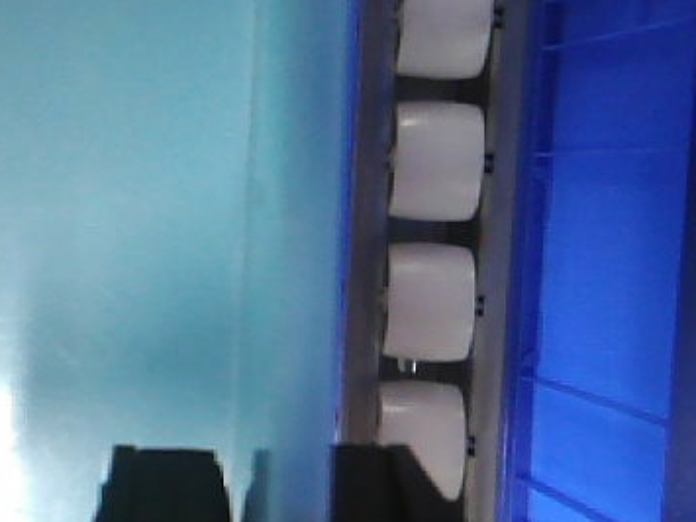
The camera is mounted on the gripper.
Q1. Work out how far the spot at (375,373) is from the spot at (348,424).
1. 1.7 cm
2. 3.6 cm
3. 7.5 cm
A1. 1.

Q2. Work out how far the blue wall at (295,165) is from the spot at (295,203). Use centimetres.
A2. 0.4 cm.

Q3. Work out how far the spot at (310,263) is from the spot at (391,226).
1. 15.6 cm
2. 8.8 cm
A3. 1.

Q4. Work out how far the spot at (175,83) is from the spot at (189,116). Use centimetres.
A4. 0.8 cm.

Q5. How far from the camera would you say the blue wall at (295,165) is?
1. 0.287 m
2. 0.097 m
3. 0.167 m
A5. 2.

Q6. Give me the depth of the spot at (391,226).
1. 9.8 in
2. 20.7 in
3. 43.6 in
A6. 1.

